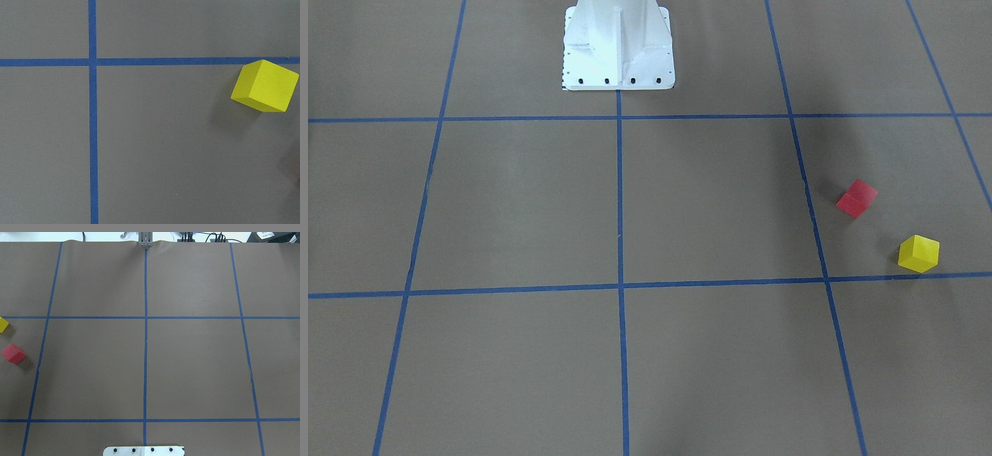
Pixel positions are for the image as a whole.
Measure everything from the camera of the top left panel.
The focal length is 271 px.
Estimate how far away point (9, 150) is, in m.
0.352
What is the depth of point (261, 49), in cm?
37.3
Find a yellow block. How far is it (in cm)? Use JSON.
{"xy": [264, 85], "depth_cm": 32.2}
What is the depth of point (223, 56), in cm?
37.0
